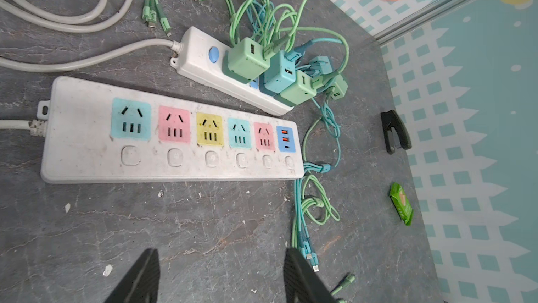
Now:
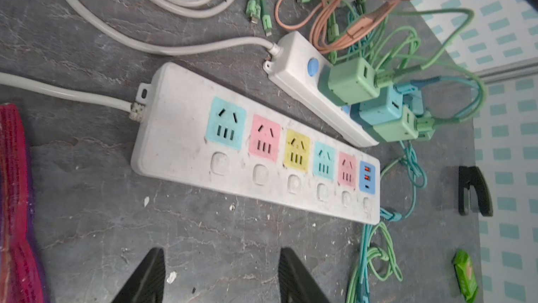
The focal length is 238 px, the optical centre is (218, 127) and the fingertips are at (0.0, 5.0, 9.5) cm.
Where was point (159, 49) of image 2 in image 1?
[55, 67]
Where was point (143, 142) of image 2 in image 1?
[45, 152]
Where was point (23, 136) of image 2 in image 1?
out of view
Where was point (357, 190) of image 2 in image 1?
[277, 152]
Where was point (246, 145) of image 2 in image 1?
[155, 134]
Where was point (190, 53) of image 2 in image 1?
[89, 64]
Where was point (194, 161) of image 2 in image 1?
[102, 159]
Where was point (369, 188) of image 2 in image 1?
[289, 147]
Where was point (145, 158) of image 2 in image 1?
[47, 165]
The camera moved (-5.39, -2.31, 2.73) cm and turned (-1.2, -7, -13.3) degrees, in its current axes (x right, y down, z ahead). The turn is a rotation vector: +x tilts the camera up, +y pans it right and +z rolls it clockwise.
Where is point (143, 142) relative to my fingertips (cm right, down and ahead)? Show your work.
In image 1: (45, 152)
Lens distortion: small
Without the rotation = (45, 152) rotated by (1.2, 7, 13.3) degrees = (85, 111)
Disparity in x = 85 - 143 = -58 px
Pixels from centre = 85 - 218 = -133 px
Depth = (focal length * move right - pixels from centre * move ahead) / disparity = (238 * (-5.39) - (-133) * 2.73) / (-58) = (-1282.82 - (-363.09)) / (-58) = -919.73 / (-58) = 15.9 cm
Right of the camera = (x - centre x) * depth / focal length = (143 - 218) * 15.9 / 238 = -5.0 cm
Down from the camera = (y - centre y) * depth / focal length = (142 - 127) * 15.9 / 238 = 1.0 cm
Offset = (right, down, depth) - fingertips = (-5.0, 1.0, 15.9) - (0.0, 5.0, 9.5) = (-5.0, -4.0, 6.4) cm
Would closing now pinch that exact spot? no
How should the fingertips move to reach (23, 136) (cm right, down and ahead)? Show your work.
In image 1: out of view, so can't triangulate
Depth ~ 14.1 cm
Right of the camera = (x - centre x) * depth / focal length = (23 - 218) * 14.1 / 238 = -11.6 cm
Down from the camera = (y - centre y) * depth / focal length = (136 - 127) * 14.1 / 238 = 0.5 cm
Offset = (right, down, depth) - fingertips = (-11.6, 0.5, 14.1) - (0.0, 5.0, 9.5) = (-11.6, -4.5, 4.6) cm
Would closing now pinch that exact spot? no
